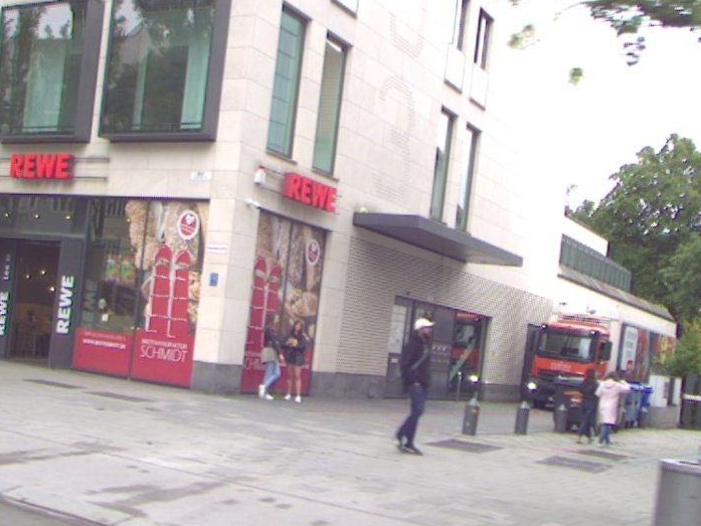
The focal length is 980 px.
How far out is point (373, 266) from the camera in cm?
2575

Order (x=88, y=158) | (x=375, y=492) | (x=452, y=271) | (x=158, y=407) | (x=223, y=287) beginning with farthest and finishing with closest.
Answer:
(x=452, y=271)
(x=88, y=158)
(x=223, y=287)
(x=158, y=407)
(x=375, y=492)

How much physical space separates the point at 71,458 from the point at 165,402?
7.36 meters

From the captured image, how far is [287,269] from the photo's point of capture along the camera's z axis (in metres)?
22.5

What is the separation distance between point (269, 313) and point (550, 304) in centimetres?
1951

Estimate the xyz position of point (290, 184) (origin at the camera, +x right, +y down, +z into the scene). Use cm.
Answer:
(-132, -163, 2164)

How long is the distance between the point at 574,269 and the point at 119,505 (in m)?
36.8

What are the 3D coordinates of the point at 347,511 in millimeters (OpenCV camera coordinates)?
(-37, 2214, 8940)

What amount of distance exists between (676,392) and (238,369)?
20.2m

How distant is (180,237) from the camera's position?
21.3m

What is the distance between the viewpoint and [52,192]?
2332 cm

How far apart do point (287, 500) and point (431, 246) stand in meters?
19.8

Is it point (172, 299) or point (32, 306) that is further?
point (32, 306)

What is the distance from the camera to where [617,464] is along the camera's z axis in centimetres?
1638

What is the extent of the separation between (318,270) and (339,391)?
3082mm

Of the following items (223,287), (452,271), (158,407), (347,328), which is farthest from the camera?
(452,271)

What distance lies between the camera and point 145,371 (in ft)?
70.1

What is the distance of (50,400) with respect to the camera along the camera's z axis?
51.2 ft

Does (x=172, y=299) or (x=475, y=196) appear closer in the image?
(x=172, y=299)

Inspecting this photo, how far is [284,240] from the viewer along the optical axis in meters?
22.3

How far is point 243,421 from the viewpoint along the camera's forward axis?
638 inches

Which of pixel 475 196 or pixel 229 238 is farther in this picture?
pixel 475 196

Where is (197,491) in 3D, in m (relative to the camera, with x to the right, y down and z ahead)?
(-1.44, 2.06, 8.99)
